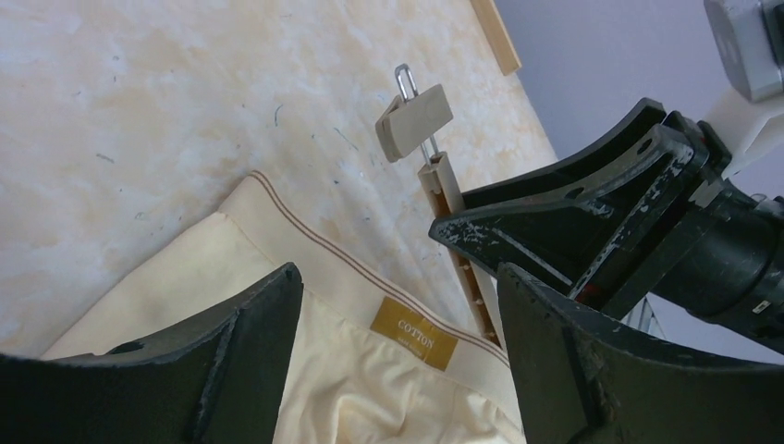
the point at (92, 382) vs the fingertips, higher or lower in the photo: lower
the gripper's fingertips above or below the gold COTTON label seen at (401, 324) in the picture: above
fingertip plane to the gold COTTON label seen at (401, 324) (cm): 3.2
